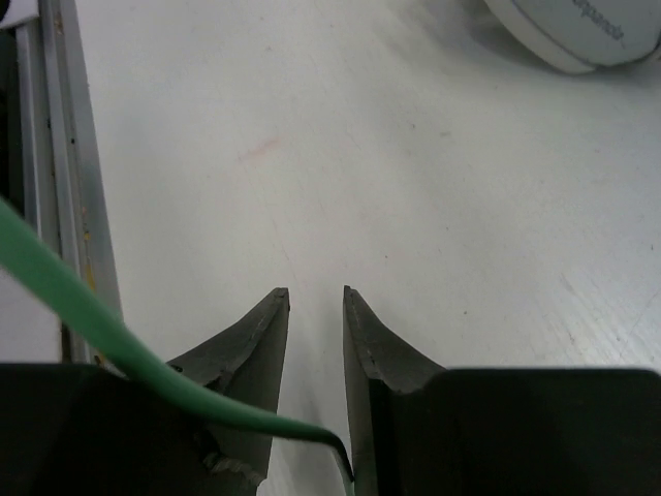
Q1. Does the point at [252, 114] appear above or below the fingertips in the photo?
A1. Above.

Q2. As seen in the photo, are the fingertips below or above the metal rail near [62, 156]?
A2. Below.

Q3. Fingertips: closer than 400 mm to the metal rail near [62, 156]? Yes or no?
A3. Yes.

